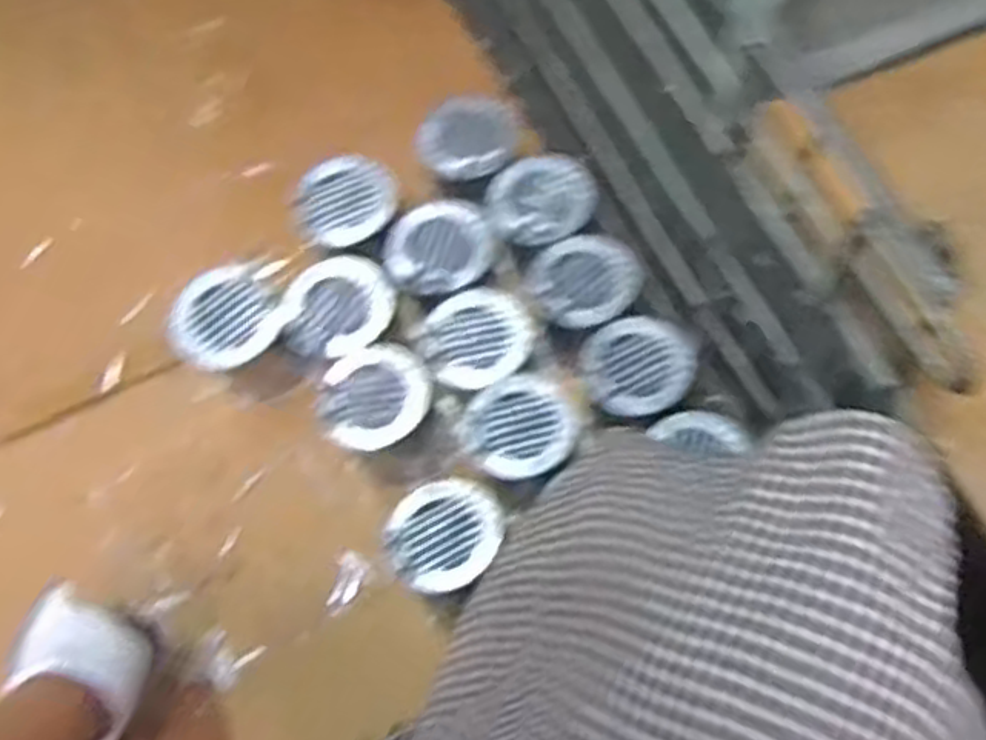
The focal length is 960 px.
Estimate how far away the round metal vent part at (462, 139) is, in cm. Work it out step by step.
Edge pixels: (415, 138), (524, 138)
Physical size ≈ 10.1 cm
Size in the image = 524 - 415 = 109 px
Distance from the camera = focal length * physical size / size in the image = 960 * 10.1 / 109 = 89.0 cm
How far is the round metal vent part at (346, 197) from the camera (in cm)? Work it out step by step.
Edge pixels: (293, 202), (400, 202)
Physical size ≈ 9.4 cm
Size in the image = 400 - 293 = 107 px
Distance from the camera = focal length * physical size / size in the image = 960 * 9.4 / 107 = 84.3 cm
